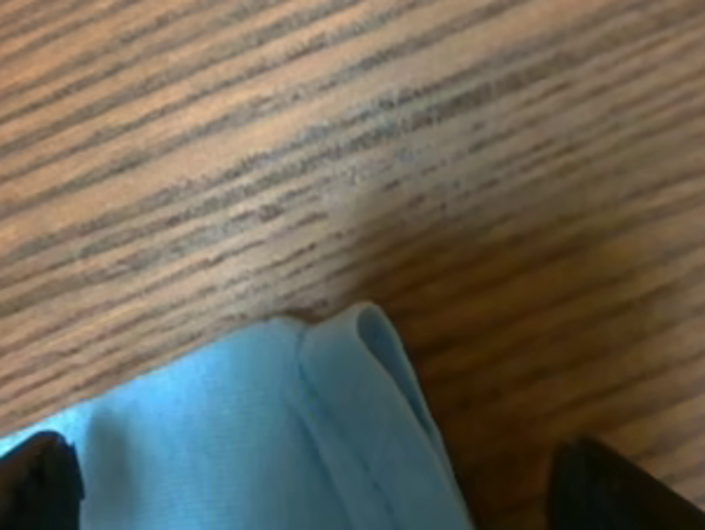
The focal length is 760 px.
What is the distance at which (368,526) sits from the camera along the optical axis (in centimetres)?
10.7

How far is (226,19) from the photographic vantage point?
11.1 centimetres

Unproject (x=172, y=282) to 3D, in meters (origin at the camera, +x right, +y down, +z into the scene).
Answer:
(-0.027, 0.002, 0.111)

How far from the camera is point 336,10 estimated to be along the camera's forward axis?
0.359 ft

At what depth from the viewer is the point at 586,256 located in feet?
0.350

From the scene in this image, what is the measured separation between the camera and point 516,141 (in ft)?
0.352

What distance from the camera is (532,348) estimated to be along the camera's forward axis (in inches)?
4.22

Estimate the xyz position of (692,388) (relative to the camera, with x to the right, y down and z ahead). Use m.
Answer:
(0.045, 0.016, 0.106)

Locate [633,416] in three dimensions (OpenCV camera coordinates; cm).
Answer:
(3.8, 2.0, 10.6)

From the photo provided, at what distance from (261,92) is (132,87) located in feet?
0.066

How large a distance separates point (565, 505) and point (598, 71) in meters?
0.058

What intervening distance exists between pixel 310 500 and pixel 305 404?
0.52 inches

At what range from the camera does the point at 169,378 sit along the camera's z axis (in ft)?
0.363

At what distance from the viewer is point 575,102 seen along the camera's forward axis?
10.7 cm

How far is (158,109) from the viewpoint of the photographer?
0.111m

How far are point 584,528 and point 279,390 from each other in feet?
0.141
